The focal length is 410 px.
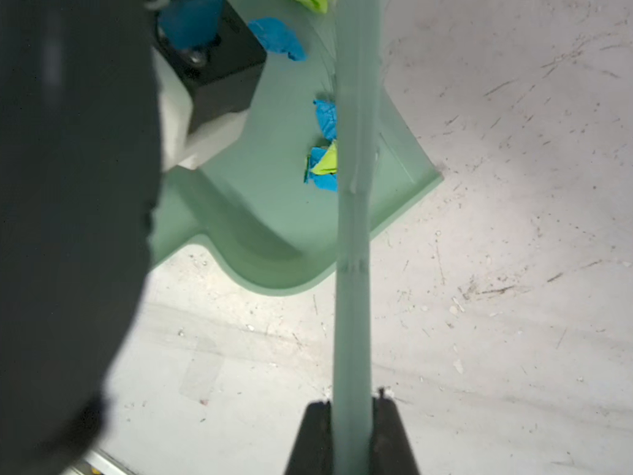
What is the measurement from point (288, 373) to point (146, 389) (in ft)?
0.29

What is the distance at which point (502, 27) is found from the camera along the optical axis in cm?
22.1

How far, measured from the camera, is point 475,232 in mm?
249

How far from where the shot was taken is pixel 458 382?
0.895 feet

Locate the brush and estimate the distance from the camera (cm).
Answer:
(355, 276), 9.3 cm

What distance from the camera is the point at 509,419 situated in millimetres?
278

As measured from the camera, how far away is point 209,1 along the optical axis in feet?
0.35

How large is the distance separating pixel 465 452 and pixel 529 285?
0.11m

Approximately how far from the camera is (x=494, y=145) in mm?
237

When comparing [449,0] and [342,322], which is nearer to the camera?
[342,322]

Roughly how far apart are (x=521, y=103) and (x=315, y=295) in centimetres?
16.5

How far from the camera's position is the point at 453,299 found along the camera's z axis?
0.26m

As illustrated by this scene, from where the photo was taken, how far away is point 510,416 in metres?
0.28

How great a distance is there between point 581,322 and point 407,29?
8.07 inches

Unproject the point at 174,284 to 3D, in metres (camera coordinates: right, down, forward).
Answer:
(-0.084, 0.025, 0.262)

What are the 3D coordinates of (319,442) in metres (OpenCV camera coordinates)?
(0.001, 0.036, 0.084)

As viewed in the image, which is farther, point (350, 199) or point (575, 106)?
point (575, 106)

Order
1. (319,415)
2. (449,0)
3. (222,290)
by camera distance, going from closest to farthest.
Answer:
(319,415)
(449,0)
(222,290)
